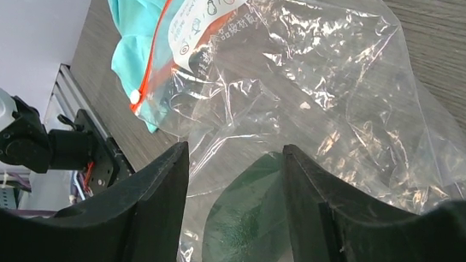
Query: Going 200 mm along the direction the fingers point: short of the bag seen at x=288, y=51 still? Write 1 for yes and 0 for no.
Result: 0
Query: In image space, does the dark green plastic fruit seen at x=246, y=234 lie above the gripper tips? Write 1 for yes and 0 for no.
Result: 0
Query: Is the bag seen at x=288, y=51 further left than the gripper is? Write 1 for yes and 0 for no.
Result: 0
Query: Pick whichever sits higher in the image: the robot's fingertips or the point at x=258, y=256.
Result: the robot's fingertips
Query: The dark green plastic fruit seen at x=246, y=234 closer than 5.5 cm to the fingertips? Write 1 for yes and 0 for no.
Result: 0
